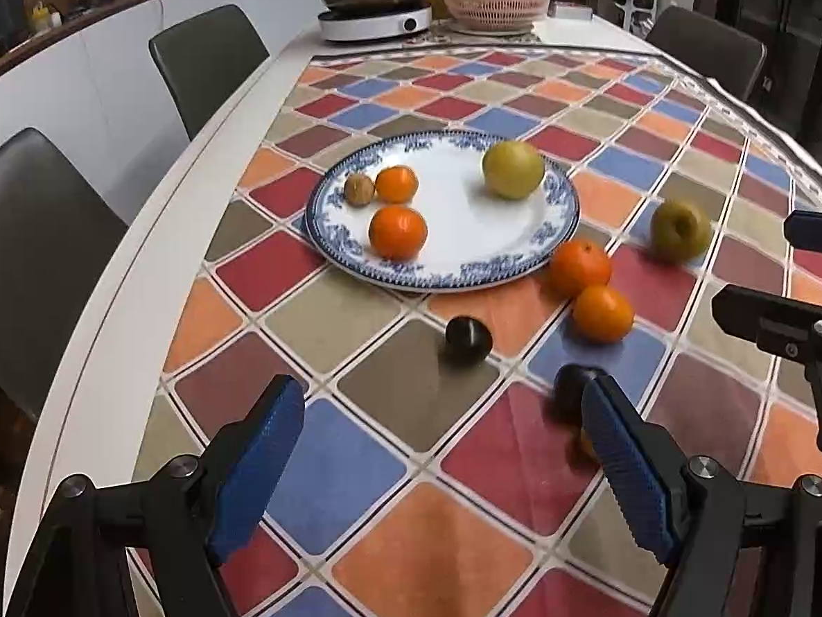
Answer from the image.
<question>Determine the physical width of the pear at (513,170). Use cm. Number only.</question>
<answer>5</answer>
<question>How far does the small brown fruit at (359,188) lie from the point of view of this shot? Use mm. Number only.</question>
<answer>332</answer>
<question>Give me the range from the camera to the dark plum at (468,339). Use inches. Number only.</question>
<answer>9</answer>
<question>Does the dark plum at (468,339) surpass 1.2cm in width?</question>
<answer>Yes</answer>
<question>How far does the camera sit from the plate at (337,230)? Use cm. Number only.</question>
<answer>31</answer>
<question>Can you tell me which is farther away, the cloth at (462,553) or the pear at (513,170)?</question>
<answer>pear</answer>
